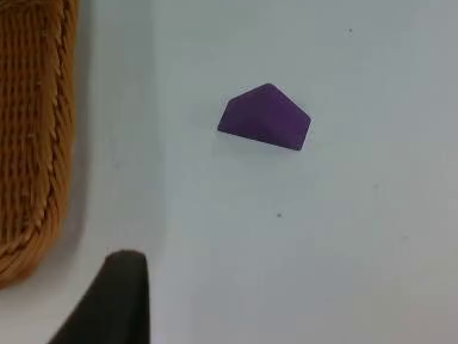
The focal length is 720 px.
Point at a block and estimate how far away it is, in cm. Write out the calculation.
Location: (264, 116)
Opposite edges: (226, 103), (309, 124)
Size in the image = sqrt((309 - 226)^2 + (124 - 103)^2) = 86 px
Physical size ≈ 5.6 cm
Distance = focal length * physical size / size in the image = 720 * 5.6 / 86 = 46.9 cm
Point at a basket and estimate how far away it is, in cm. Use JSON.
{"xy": [56, 97], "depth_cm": 44.8}
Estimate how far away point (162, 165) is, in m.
0.477
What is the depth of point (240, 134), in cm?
48.8
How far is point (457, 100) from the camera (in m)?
0.490
